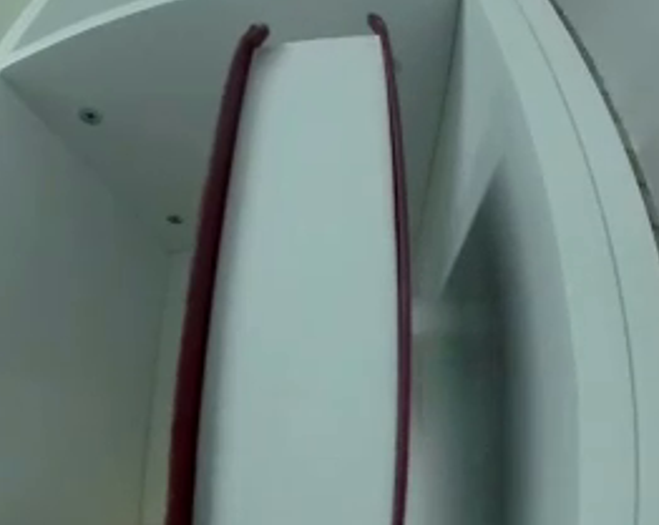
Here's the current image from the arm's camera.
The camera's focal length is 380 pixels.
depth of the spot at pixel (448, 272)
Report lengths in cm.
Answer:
It's about 22.1 centimeters away.
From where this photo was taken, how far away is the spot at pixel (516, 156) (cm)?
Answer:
I'd say 12.5 centimeters.
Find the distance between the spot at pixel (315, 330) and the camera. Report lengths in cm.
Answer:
8.7 centimeters or so.
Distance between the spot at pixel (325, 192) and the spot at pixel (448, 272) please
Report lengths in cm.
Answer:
About 13.9 centimeters apart.
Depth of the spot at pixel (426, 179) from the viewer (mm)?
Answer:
Around 288 millimeters.
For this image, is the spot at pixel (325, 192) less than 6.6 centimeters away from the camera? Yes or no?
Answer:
no
